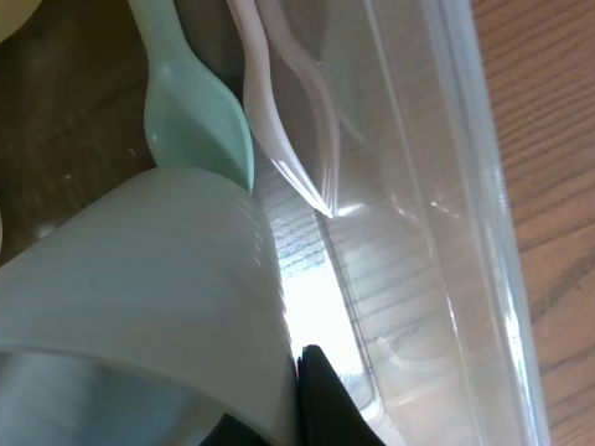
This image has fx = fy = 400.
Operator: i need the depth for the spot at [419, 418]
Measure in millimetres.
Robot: approx. 189 mm
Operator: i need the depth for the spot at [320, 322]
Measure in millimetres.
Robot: approx. 166 mm
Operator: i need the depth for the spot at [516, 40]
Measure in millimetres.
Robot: approx. 151 mm
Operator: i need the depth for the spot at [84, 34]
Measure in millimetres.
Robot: approx. 125 mm
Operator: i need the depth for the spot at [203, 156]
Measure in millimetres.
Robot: approx. 136 mm
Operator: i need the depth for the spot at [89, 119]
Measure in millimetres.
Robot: approx. 131 mm
